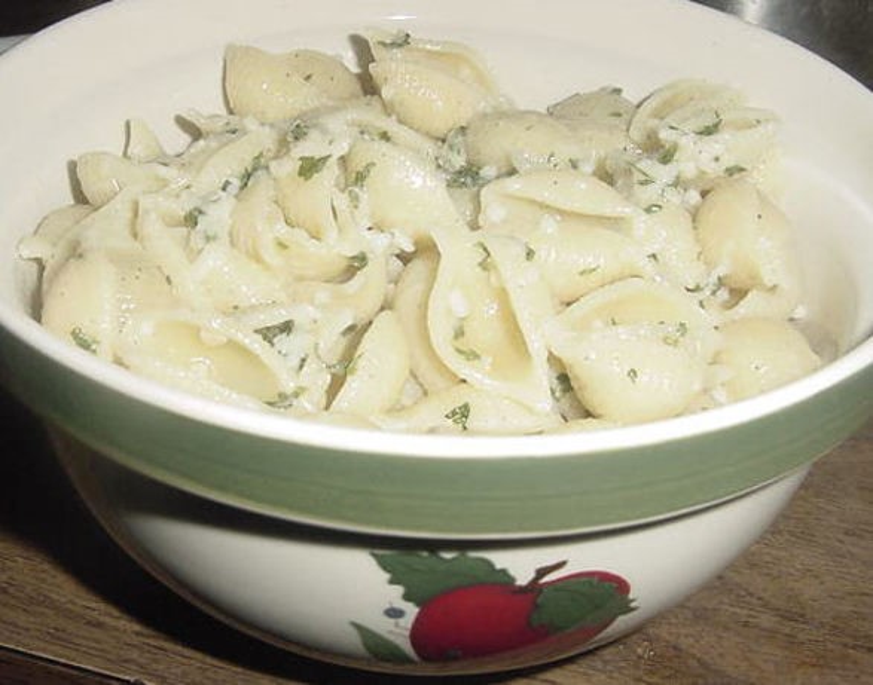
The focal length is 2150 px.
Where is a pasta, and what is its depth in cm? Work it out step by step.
Location: (437, 251)
Edges: (27, 239), (794, 257)
Span in pixels = √((794 - 27)² + (257 - 239)²) = 767 px
Physical span ≈ 16.0 cm
Distance from the camera = focal length · physical span / span in pixels = 2150 · 16.0 / 767 = 44.9 cm
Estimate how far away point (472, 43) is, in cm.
52.7
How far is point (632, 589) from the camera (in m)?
0.404
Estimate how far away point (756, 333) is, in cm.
44.2
